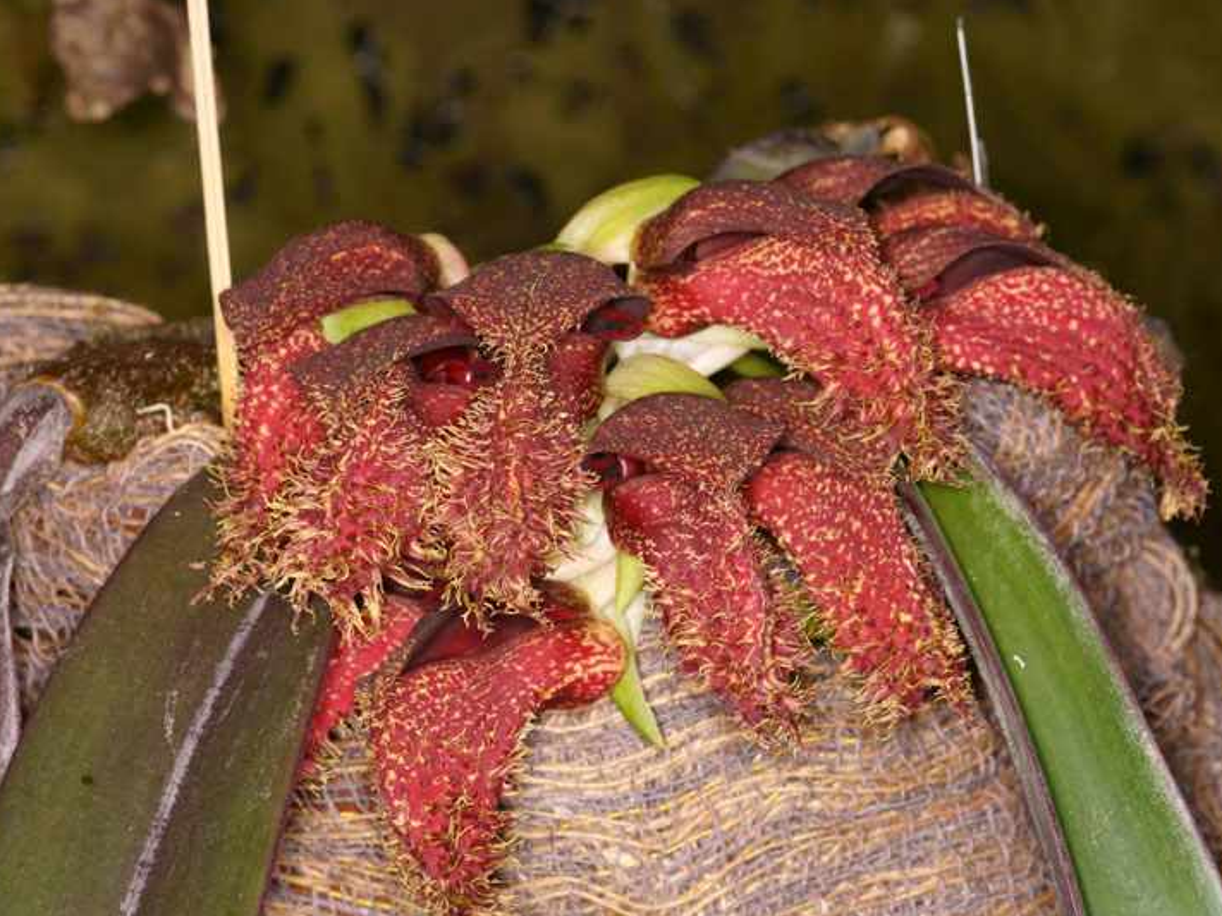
Please report the distance between the lens and the dark red petal at (525, 420). A rough figure will do.

Roughly 24 cm

